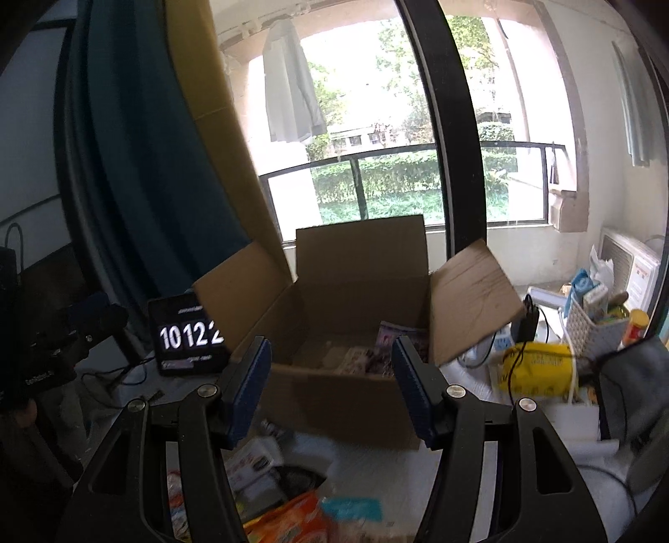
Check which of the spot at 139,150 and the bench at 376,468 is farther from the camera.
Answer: The spot at 139,150 sits farther back.
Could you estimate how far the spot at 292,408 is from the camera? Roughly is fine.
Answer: I'd estimate 30 centimetres.
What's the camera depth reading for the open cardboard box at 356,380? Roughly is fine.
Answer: Maybe 26 centimetres.
